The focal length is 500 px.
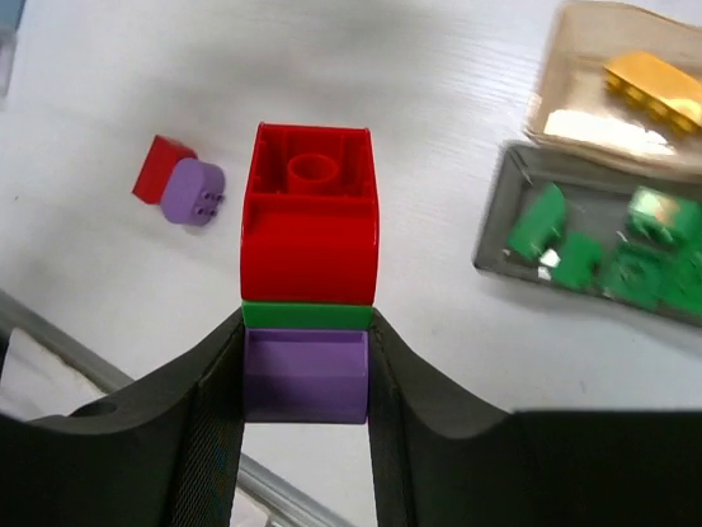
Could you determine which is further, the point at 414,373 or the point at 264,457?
the point at 264,457

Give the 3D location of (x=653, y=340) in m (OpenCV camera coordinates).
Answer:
(0.195, 0.050, 0.327)

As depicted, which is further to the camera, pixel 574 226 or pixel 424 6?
pixel 424 6

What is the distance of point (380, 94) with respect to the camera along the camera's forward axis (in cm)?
40.5

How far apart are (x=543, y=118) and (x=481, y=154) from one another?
65 mm

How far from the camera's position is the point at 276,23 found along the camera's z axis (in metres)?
0.446

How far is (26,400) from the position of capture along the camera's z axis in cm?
58.8

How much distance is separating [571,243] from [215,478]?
0.910ft

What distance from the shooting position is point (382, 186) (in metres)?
0.403

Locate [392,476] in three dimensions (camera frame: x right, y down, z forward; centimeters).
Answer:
(0.7, 3.6, 8.3)

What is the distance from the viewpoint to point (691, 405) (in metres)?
0.318

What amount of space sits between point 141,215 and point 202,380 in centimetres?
47.0

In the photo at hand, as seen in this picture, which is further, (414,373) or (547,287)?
(547,287)

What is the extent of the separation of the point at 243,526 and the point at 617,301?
37.0 cm

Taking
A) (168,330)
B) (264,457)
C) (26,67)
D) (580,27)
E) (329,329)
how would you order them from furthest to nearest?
1. (26,67)
2. (168,330)
3. (264,457)
4. (580,27)
5. (329,329)

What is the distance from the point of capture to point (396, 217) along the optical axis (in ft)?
1.306

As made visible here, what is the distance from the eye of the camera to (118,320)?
527mm

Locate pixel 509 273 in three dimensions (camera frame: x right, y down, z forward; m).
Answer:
(0.096, 0.006, 0.304)

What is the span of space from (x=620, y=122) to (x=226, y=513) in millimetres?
340

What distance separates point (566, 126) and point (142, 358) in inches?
17.60

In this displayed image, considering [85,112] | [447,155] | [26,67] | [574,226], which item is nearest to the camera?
[574,226]

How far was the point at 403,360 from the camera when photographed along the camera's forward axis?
4.09 inches

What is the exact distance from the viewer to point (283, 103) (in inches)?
17.39
